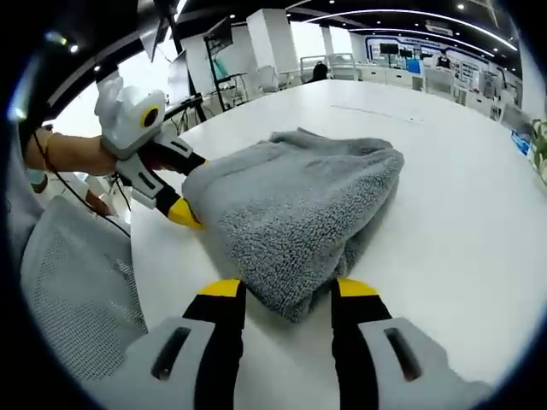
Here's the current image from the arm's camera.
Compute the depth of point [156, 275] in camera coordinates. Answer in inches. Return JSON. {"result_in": 6.3}
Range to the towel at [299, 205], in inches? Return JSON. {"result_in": 4.9}
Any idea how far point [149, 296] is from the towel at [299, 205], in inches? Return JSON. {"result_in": 7.6}
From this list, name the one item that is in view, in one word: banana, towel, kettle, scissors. Towel
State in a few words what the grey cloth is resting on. On the white table
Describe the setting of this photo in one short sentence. It is a bright, open office or lab with a large white table in the foreground.
